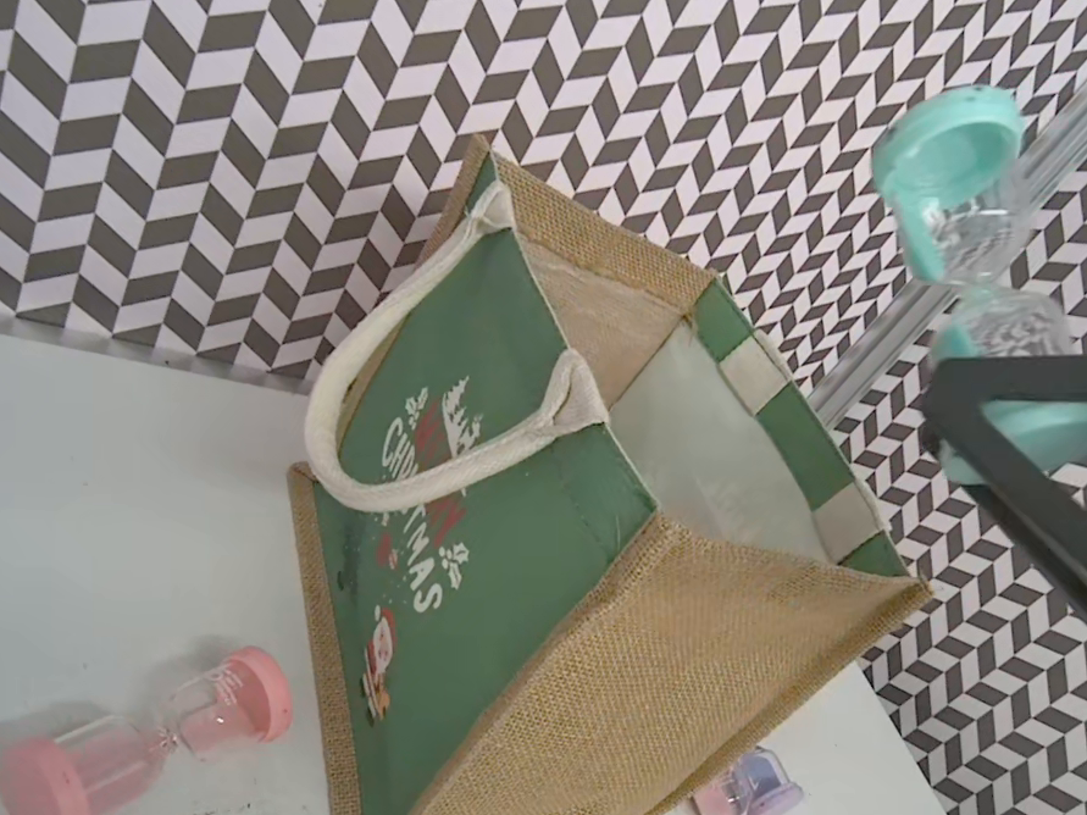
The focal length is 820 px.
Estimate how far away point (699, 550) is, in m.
0.282
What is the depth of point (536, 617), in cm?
31.0
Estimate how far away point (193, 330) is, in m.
0.530
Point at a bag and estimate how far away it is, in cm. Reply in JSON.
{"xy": [608, 566], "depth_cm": 28.5}
